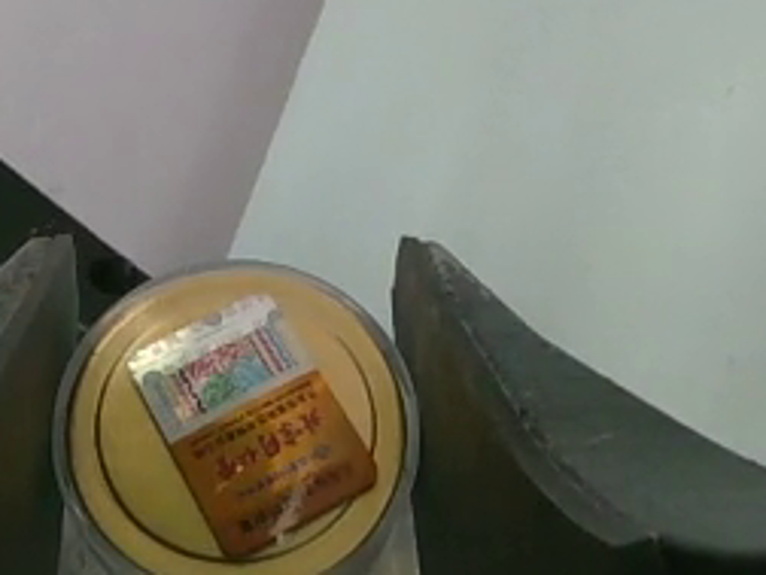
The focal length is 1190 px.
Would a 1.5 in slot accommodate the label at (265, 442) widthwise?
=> yes
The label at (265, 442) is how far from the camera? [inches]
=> 5.2 in
